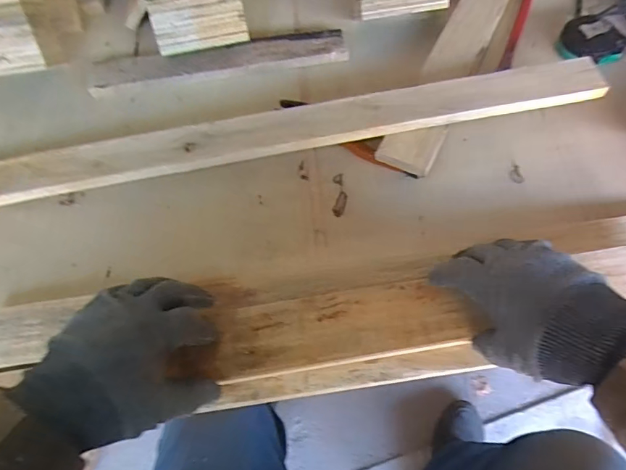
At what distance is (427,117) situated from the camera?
0.481 meters

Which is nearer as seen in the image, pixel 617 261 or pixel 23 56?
pixel 617 261

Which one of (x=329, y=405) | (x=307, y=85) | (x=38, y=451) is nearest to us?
(x=38, y=451)

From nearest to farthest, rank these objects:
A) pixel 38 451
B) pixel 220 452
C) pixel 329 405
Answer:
pixel 38 451
pixel 220 452
pixel 329 405

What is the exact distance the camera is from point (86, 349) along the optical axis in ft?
0.962

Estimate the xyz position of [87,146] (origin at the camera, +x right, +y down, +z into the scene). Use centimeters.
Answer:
(-28.3, -11.1, 52.3)

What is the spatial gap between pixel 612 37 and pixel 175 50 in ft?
1.864

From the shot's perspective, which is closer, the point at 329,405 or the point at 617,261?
the point at 617,261

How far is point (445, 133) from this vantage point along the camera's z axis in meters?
0.491

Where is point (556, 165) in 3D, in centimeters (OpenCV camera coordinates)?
(28.7, -8.2, 49.0)

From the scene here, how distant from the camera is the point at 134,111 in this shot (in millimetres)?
576

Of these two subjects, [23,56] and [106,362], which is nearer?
[106,362]

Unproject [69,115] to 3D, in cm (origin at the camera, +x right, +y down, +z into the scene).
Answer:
(-34.2, -16.7, 58.4)

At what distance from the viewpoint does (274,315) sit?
0.388 metres

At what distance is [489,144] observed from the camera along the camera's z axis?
505mm

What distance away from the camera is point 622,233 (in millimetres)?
432

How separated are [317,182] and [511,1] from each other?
15.81 inches

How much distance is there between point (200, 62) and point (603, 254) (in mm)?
531

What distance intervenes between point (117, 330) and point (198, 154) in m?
0.257

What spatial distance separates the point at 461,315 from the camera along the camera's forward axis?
14.78 inches

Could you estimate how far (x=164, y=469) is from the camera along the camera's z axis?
454mm

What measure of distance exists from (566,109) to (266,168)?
0.376 metres

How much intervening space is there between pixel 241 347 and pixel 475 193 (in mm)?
313
